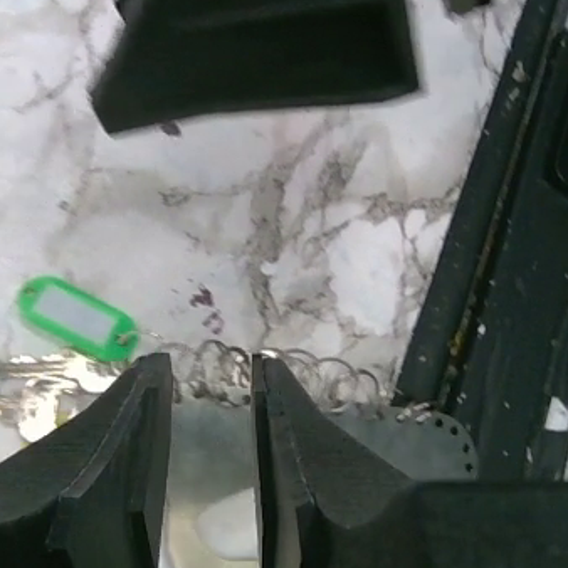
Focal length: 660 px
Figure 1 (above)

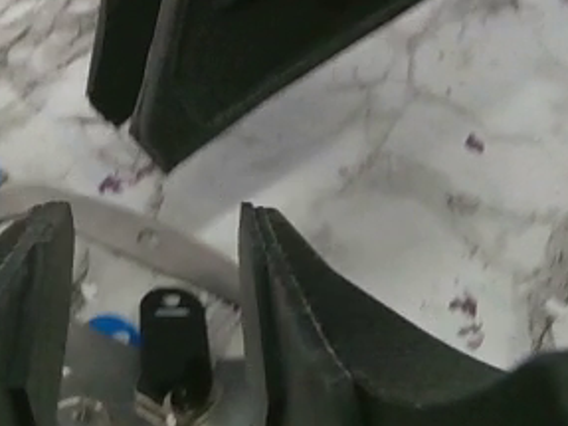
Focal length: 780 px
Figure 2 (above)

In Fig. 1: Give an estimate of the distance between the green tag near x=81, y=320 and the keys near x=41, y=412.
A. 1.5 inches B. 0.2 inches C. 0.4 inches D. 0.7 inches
A. 1.5 inches
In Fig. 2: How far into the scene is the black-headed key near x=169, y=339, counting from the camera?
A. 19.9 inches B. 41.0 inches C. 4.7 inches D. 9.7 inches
D. 9.7 inches
